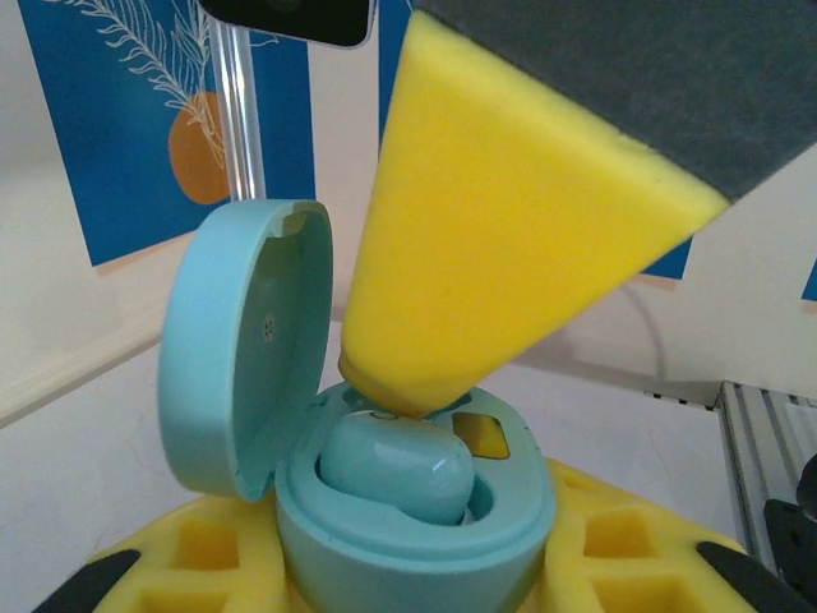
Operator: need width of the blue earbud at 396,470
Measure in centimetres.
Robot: 1.2 cm
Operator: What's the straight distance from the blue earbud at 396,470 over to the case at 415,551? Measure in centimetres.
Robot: 1.0 cm
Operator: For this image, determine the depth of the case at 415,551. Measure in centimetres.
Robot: 5.5 cm
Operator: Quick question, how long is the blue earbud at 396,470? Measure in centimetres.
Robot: 2.0 cm
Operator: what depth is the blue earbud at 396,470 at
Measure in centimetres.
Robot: 6.2 cm
